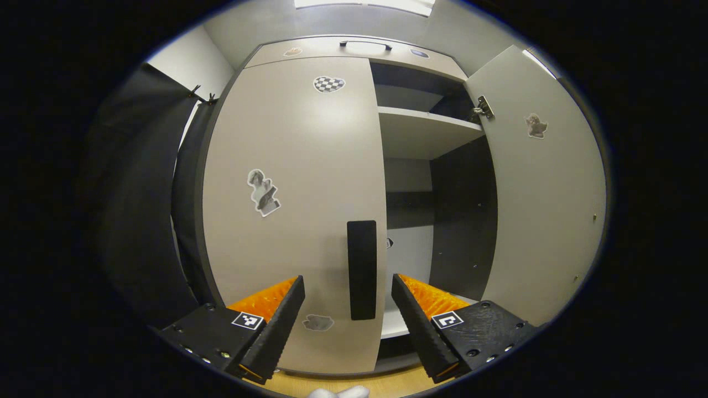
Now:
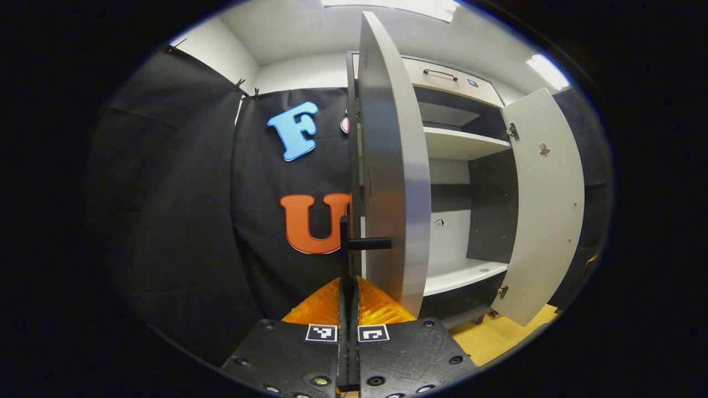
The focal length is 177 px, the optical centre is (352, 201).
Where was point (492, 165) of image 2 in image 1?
[459, 161]
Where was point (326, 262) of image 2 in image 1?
hidden
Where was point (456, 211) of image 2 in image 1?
[415, 228]
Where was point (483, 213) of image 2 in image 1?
[448, 229]
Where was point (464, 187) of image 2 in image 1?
[426, 196]
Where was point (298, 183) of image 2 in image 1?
hidden
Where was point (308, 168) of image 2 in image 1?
hidden
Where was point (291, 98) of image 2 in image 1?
hidden
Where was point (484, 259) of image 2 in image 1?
[449, 288]
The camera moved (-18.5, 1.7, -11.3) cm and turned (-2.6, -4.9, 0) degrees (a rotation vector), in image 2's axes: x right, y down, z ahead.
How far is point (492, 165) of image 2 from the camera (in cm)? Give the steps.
Same point in image 1: (459, 161)
Lens distortion: too large to triangulate
Depth by eye ≈ 45.7 cm
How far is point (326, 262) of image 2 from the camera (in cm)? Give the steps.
Same point in image 1: hidden, so can't triangulate
Depth by eye ≈ 73.9 cm
